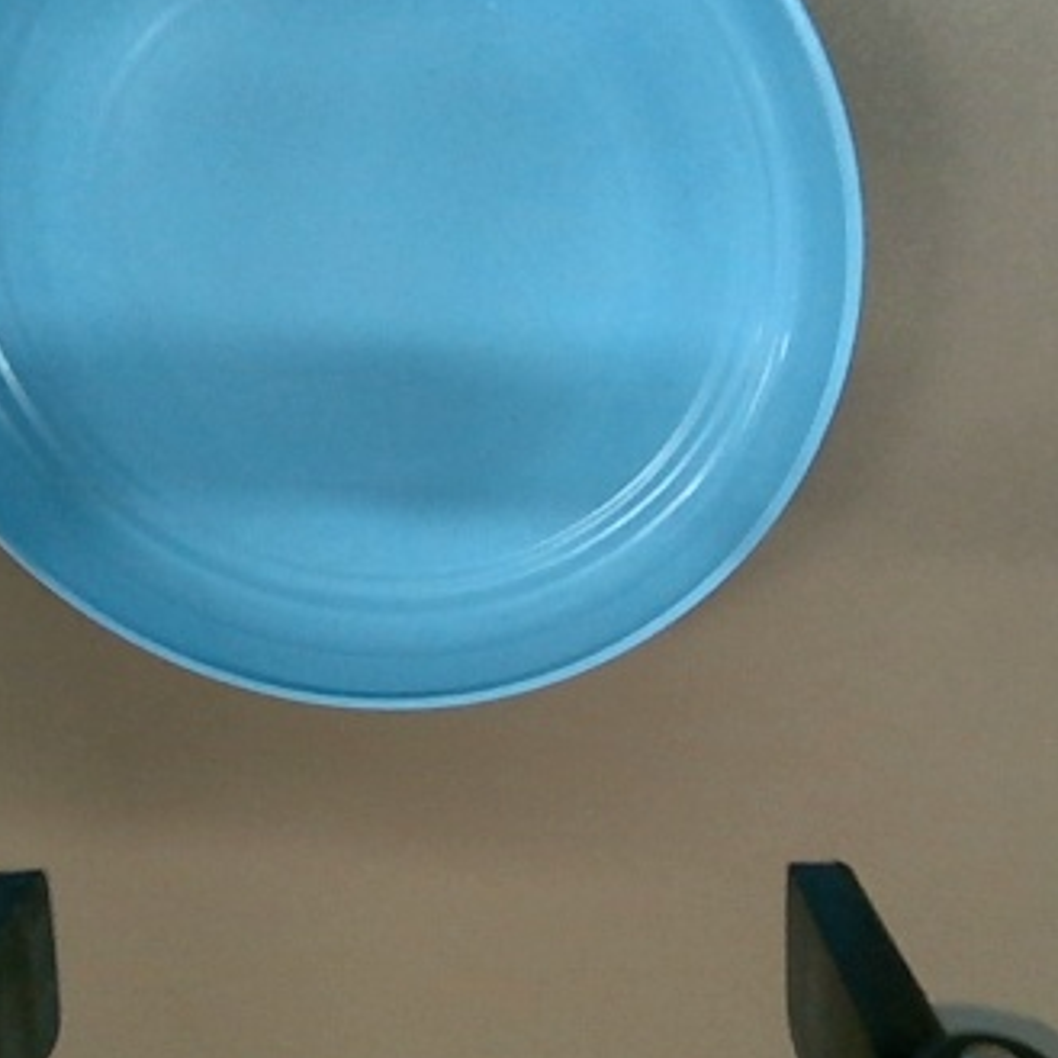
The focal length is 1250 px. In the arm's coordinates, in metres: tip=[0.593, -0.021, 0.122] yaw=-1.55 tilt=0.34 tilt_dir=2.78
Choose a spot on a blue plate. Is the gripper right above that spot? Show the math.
Blue plate: pixel (355, 197)
Spot straight below the gripper: (522, 477)
Error right in the picture ≈ -0.034 m
Error up in the picture ≈ 0.061 m
Picture right, in the arm's axes = (cos(yaw), sin(yaw)) = (cos(-1.55), sin(-1.55)) = (0.021, -1.000)
Picture up, in the arm's axes = (-sin(yaw), cos(yaw)) = (1.000, 0.021)
Move = error right · picture right + error up · picture up = -0.034 · (0.021, -1.000) + 0.061 · (1.000, 0.021) = (0.060, 0.035) m
New position = tip + move = (0.593, -0.021) + (0.060, 0.035) = (0.653, 0.014) m
Length of the move = √(0.060² + 0.035²) = 0.069 m
Lined up (within 0.02 m)? 0.069 ≥ 0.02, so no
